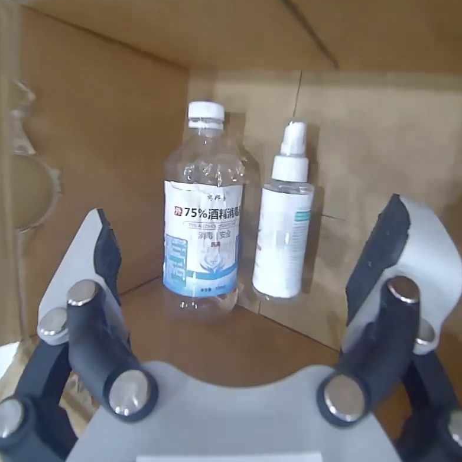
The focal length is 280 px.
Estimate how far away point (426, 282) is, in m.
0.080
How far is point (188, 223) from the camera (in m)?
0.221
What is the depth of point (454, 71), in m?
0.162
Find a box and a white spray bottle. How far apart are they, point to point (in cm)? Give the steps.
Box: pixel (450, 49), depth ≈ 13.3 cm
White spray bottle: pixel (287, 195), depth ≈ 20.7 cm
Difference across the image ≈ 10.1 cm
Depth difference = 20.7 − 13.3 = 7.4 cm
Total distance = √(difference across the image² + depth difference²) = √(10.1² + 7.4²) = 12.5 cm
